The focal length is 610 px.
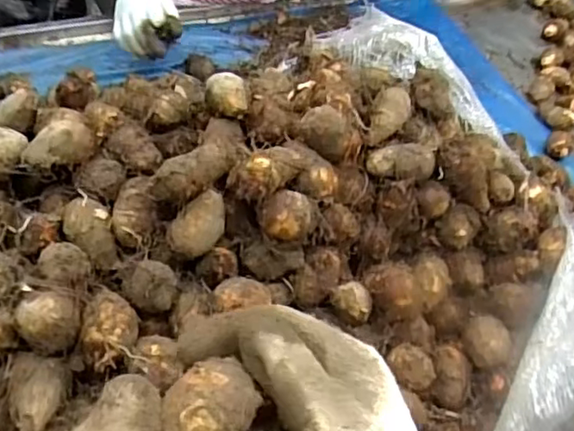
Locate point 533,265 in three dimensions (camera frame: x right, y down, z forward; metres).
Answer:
(0.219, 0.044, 0.543)

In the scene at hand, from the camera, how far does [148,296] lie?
423mm

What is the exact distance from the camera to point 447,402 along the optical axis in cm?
48.6

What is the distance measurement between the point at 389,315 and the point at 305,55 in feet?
1.057

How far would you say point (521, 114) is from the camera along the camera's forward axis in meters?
0.907

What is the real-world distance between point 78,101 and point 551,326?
1.411 ft

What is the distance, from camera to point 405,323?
1.599ft

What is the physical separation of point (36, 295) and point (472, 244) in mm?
371

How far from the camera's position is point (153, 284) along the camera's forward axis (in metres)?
0.423

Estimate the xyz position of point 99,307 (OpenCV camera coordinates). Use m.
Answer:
(-0.126, 0.061, 0.411)

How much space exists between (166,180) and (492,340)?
0.934 ft

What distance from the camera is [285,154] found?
452 millimetres

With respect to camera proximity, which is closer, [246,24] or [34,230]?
[34,230]

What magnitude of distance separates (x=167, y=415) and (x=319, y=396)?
0.063 meters

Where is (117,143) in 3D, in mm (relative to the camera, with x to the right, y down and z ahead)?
(-132, -56, 478)

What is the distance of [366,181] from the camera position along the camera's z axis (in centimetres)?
50.4

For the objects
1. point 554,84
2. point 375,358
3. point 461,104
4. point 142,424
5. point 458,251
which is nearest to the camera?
point 142,424

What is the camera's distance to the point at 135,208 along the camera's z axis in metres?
0.451

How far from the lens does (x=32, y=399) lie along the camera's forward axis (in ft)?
1.265

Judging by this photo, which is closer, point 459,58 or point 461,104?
point 461,104

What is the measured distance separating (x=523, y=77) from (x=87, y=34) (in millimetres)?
698

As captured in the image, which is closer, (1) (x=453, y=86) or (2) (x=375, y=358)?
(2) (x=375, y=358)

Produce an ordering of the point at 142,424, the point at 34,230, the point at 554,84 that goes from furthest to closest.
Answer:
the point at 554,84 → the point at 34,230 → the point at 142,424
